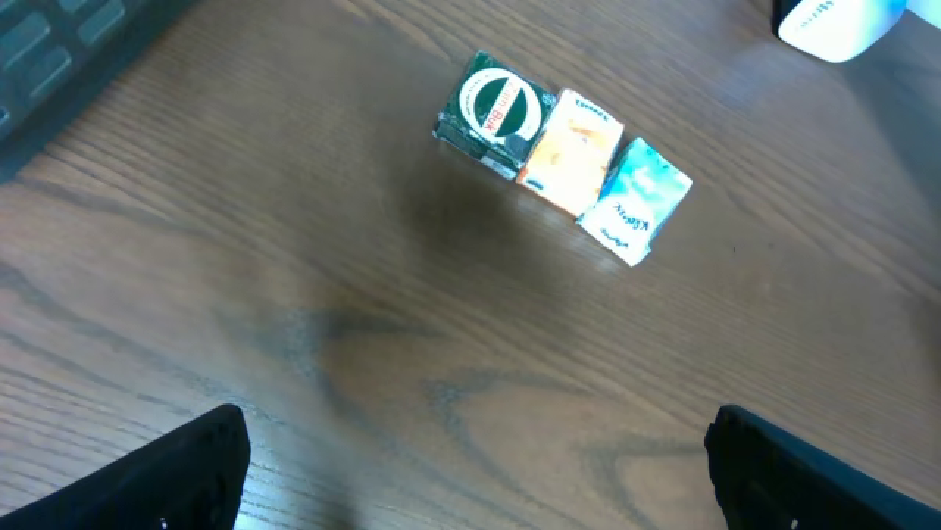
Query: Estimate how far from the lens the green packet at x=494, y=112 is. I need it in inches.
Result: 12 inches
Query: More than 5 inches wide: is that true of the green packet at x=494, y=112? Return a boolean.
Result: False
